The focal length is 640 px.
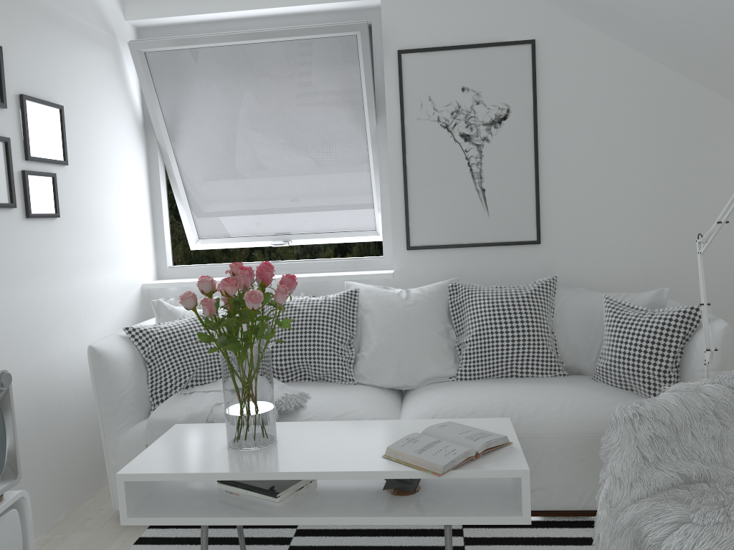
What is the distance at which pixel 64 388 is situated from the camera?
2812 millimetres

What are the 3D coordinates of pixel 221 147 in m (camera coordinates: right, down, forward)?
(-0.86, -0.75, 3.77)

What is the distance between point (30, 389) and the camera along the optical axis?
2.58m

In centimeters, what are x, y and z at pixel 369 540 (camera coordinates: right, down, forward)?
(1, 102, 243)

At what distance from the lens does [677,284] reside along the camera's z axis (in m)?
3.38

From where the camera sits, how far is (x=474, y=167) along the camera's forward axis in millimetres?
3420

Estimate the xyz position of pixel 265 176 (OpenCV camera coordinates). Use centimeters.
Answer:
(-62, -60, 386)

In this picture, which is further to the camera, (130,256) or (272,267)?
(130,256)

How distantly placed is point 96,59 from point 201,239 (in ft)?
4.30

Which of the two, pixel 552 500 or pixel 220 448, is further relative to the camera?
pixel 552 500

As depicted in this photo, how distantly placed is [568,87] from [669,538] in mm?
2466

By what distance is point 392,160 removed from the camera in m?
3.47

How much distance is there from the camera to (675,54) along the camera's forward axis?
309cm

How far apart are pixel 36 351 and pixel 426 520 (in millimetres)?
1781

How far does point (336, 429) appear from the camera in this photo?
2182mm

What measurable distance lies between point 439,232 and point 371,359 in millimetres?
878

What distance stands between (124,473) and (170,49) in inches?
94.9

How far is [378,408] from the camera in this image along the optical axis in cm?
269

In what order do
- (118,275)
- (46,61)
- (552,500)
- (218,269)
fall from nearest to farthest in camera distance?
(552,500) < (46,61) < (118,275) < (218,269)

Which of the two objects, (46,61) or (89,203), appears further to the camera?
(89,203)

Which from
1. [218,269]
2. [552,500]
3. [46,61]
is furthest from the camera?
[218,269]

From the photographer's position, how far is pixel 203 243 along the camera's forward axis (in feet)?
13.6

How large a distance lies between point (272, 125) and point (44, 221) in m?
1.41
